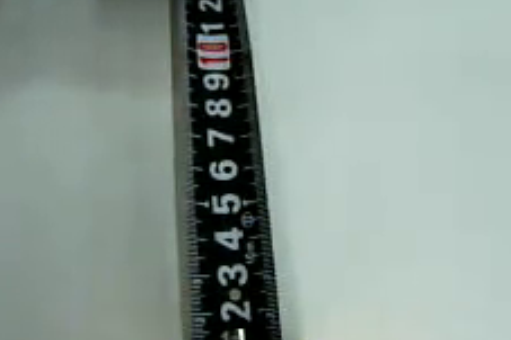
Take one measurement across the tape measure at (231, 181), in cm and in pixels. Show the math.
True span ≈ 2.1 cm
Opposite edges: (187, 185), (263, 179)
Span in pixels = √((263 - 187)² + (185 - 179)²) = 76 px
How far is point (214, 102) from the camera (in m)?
0.137
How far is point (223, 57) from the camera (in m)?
0.145
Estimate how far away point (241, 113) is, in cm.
13.5
